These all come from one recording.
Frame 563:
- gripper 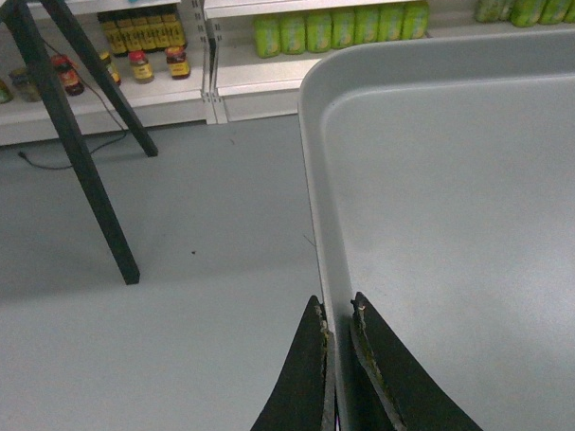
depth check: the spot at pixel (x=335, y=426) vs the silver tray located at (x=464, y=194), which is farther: the silver tray located at (x=464, y=194)
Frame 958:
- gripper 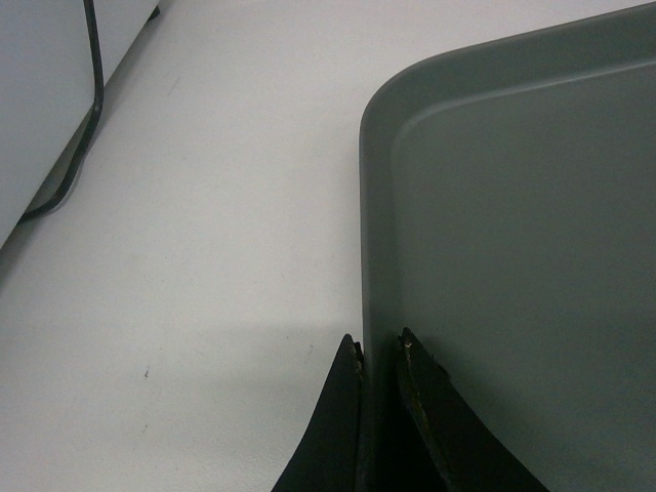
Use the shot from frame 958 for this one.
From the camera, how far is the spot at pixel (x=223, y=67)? 24.9cm
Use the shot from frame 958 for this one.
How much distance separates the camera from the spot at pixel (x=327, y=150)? 17.5cm
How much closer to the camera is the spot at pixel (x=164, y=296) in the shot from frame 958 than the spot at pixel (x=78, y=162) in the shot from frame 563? 74.9cm
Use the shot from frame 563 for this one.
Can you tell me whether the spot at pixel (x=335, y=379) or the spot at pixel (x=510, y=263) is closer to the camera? the spot at pixel (x=335, y=379)
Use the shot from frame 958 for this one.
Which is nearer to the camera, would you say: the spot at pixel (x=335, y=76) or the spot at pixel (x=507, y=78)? the spot at pixel (x=507, y=78)
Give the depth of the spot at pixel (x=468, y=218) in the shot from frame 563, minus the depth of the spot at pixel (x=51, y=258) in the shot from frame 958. -7.1cm
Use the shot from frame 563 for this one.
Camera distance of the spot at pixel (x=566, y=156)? 13.3cm
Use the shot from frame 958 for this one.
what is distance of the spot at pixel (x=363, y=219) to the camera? 11.8cm
